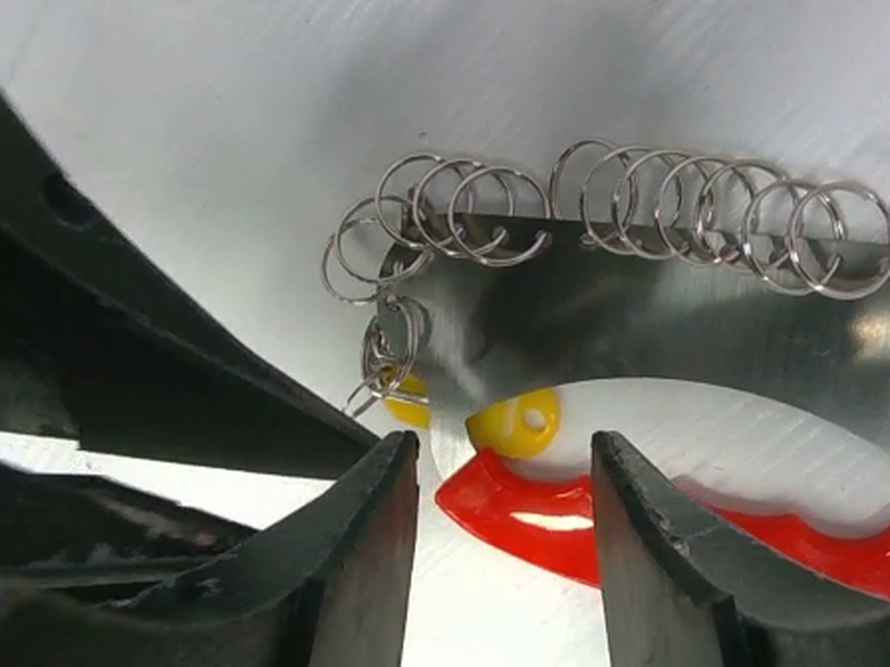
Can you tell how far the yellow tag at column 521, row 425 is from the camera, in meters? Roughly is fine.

0.19 m

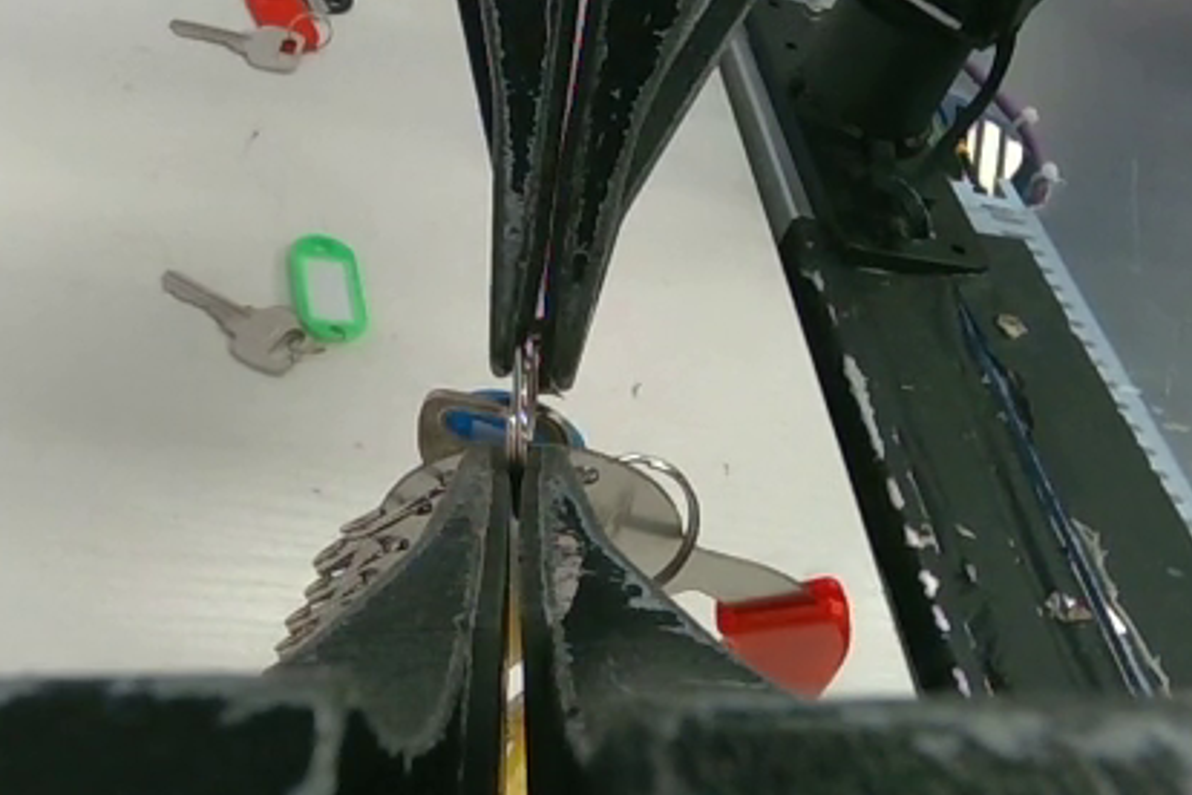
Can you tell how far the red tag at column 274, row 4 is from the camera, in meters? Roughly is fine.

0.47 m

